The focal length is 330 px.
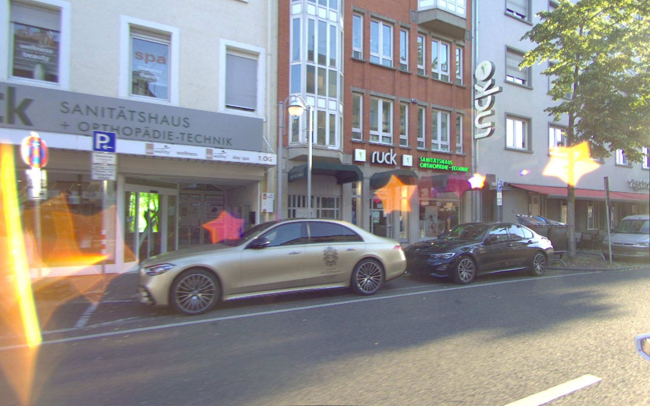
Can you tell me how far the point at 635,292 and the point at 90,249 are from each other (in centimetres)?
1614

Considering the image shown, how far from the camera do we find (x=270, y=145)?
10.5 meters

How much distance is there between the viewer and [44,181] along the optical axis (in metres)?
6.52

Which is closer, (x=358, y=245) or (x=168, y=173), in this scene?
(x=358, y=245)

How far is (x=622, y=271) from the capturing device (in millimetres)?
9377

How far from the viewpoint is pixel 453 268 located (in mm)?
7716

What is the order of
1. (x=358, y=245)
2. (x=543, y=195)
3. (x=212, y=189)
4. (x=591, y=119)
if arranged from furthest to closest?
(x=543, y=195), (x=212, y=189), (x=591, y=119), (x=358, y=245)

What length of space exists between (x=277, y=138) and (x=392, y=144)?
4.55m

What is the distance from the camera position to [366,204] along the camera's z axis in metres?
12.0

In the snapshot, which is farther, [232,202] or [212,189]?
[212,189]

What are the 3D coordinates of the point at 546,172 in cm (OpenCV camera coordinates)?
(1133, -163, 1722)

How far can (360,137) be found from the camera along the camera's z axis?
12.1m

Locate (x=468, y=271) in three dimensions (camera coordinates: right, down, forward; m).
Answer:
(3.30, 1.48, 7.83)

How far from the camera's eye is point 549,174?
17288 mm

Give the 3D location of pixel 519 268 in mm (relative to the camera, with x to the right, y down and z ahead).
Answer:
(5812, 1829, 10082)

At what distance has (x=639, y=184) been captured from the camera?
2164cm

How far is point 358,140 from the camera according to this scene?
11922 millimetres

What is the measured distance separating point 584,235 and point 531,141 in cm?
545

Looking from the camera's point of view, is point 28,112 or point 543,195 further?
point 543,195

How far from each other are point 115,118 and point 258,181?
4.05 meters

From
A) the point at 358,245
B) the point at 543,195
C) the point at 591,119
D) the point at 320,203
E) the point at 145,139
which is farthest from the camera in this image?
the point at 543,195

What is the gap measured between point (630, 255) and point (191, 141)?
1707 centimetres

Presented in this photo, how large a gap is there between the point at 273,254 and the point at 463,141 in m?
11.5
